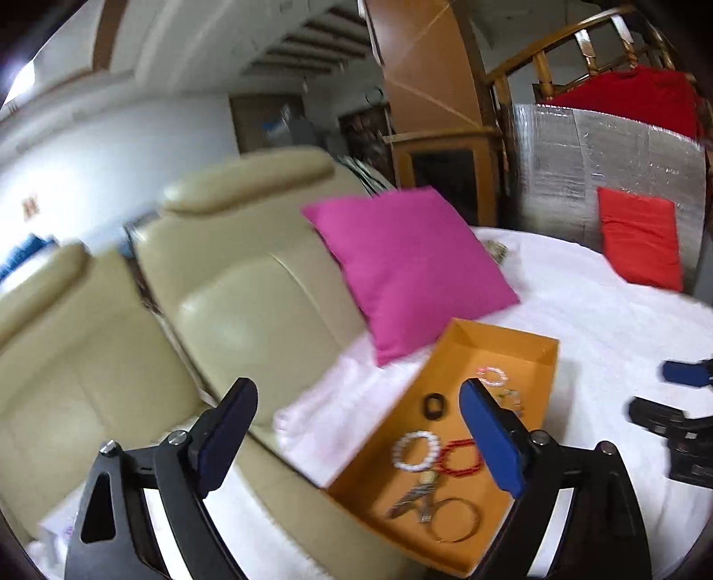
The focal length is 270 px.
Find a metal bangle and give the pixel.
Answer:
(454, 519)

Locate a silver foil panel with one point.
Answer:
(579,174)

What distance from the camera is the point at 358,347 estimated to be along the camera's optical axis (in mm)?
535

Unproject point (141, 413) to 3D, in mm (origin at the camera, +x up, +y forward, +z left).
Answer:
(-206, 382, 415)

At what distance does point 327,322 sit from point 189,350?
0.929ft

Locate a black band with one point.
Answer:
(433, 406)

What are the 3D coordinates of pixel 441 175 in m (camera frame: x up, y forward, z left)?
(0.516, 0.954, -0.338)

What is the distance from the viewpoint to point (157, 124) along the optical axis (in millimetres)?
2300

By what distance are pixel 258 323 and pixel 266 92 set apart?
187.50 inches

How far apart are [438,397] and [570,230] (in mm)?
1045

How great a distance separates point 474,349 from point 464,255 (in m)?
0.204

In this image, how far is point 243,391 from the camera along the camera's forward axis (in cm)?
10.0

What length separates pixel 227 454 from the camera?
7.7 centimetres

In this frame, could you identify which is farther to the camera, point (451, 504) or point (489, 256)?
point (489, 256)

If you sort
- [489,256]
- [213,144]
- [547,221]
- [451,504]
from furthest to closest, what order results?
[213,144] > [547,221] > [489,256] > [451,504]

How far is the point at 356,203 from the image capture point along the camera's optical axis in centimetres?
55.2

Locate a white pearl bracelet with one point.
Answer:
(415,451)

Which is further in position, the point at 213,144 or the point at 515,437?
the point at 213,144

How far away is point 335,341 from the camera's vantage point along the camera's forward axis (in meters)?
0.524

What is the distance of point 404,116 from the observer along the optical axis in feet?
2.938

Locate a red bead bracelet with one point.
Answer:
(461, 456)

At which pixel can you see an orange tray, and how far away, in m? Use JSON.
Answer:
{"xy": [546, 357], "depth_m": 0.375}

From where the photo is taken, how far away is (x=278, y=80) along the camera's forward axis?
10.178ft
